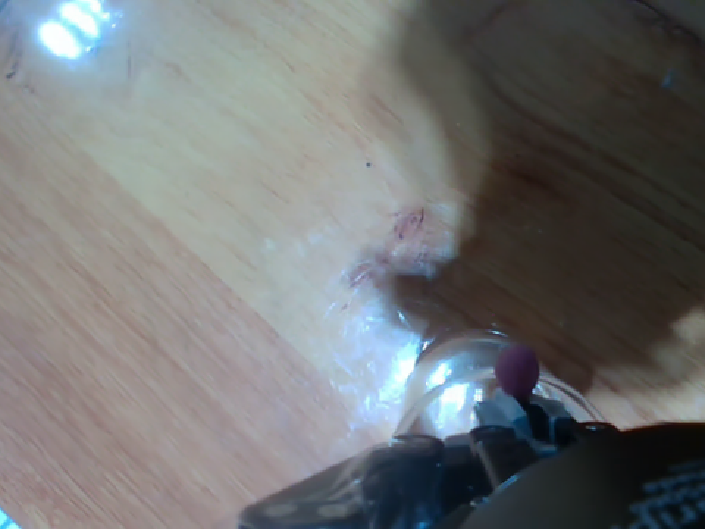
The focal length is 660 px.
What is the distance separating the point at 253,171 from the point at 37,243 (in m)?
0.113

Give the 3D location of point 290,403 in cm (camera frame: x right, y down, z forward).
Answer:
(-3.0, 6.8, 32.9)

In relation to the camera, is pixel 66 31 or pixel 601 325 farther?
pixel 66 31

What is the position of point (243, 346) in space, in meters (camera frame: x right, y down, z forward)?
(-0.053, 0.040, 0.331)

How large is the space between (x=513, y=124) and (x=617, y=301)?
3.82 inches

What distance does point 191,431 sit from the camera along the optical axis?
1.104ft

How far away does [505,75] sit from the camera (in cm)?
30.7

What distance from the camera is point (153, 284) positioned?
33.5cm

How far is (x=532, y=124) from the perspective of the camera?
306 mm

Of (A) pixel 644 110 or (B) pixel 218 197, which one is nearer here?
(A) pixel 644 110

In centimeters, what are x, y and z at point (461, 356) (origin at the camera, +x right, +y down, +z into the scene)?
(5.1, 4.3, 30.7)

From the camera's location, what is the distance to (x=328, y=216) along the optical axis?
1.055 ft

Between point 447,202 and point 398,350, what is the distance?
0.247 feet

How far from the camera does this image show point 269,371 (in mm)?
330

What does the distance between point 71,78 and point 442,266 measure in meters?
0.201

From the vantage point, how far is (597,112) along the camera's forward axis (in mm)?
302

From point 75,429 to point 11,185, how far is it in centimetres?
12.4

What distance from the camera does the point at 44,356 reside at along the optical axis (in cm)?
34.4

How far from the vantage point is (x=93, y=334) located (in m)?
0.340

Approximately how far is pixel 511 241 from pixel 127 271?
0.188m

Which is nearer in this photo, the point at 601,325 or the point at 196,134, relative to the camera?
the point at 601,325
